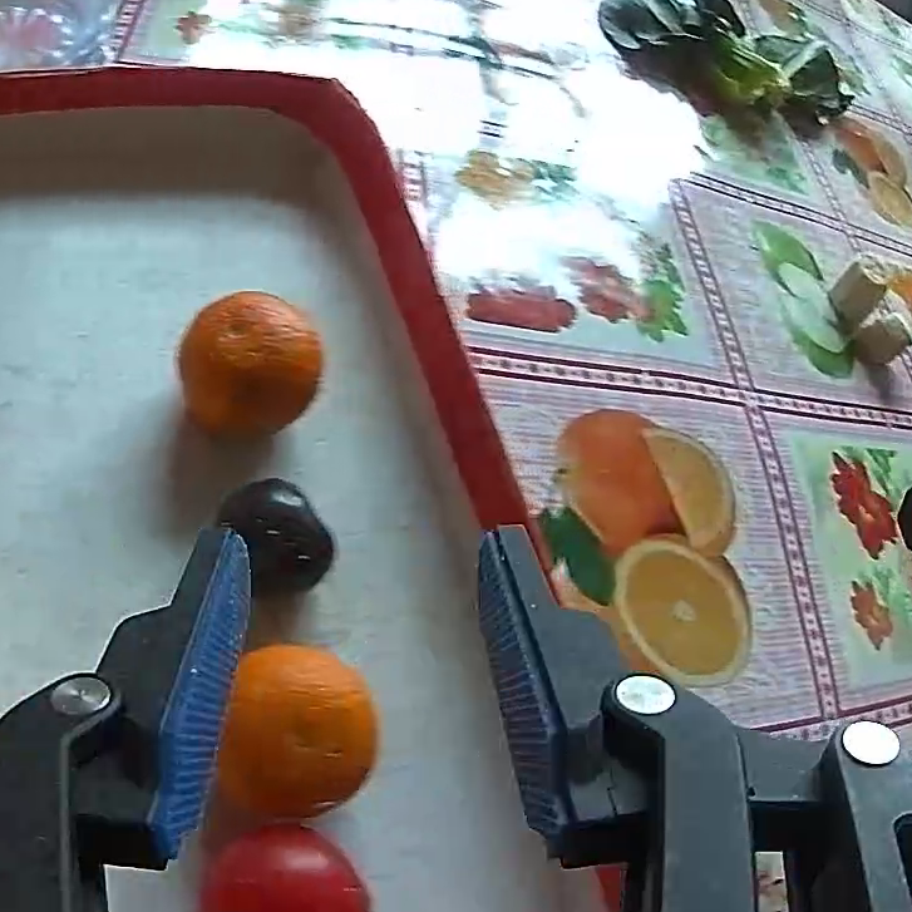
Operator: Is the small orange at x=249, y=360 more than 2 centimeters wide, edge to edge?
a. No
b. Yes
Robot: b
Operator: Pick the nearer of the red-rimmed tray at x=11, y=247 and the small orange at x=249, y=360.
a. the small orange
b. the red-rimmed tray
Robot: a
